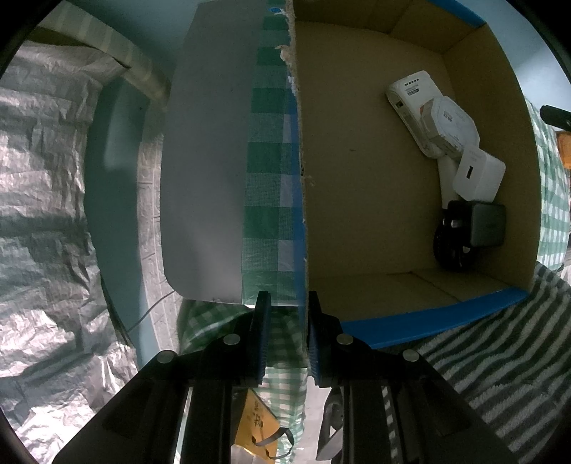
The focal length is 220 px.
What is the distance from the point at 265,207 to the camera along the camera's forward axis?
18.6 cm

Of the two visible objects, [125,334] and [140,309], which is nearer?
[125,334]

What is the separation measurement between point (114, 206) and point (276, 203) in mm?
398

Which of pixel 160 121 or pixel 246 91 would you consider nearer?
pixel 246 91

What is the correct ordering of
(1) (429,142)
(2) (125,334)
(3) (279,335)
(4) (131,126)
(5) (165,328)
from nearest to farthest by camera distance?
1. (1) (429,142)
2. (2) (125,334)
3. (4) (131,126)
4. (5) (165,328)
5. (3) (279,335)

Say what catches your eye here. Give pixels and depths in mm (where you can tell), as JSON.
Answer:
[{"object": "white angular charger", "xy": [449, 121], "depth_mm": 129}, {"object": "grey adapter", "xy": [487, 224]}, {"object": "pale grey board", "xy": [207, 160], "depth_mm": 178}, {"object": "open cardboard box", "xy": [357, 178], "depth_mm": 184}, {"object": "grey striped towel", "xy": [500, 338]}, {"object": "white USB plug", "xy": [478, 175]}]

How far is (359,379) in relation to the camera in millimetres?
56

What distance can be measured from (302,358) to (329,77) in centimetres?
70.0

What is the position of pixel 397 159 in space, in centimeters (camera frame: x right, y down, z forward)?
(10.9, -7.8, 18.1)

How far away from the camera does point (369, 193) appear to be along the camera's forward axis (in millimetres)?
187

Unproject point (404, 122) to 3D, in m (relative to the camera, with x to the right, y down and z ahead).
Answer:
(0.118, -0.117, 0.169)

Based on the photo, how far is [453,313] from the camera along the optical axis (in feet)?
0.336

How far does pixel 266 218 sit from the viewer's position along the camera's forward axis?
18.8cm

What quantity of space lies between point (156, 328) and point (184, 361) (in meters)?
0.622

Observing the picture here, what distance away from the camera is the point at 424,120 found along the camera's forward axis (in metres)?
0.144

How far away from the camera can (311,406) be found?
2.751 feet

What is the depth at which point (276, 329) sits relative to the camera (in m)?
0.750

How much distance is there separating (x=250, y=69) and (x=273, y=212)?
0.144 metres
